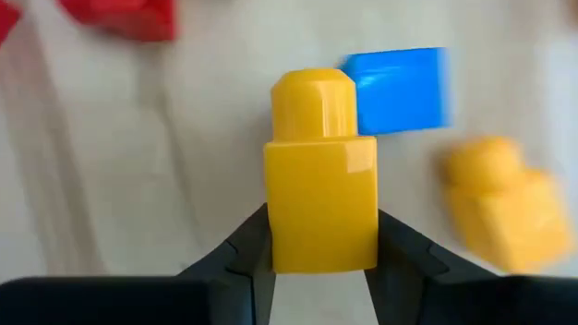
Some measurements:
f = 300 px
The distance between the camera and point <288, 215> comes out to 83 millimeters.
From the viewpoint of this photo, point <132, 245> is 141 millimeters away.
Looking through the camera, point <1, 156> is about 134 millimeters away.
The depth of point <169, 18> is 127 millimeters.
Between point <344, 176> and point <258, 116>, the one that comes first in depth is point <344, 176>.
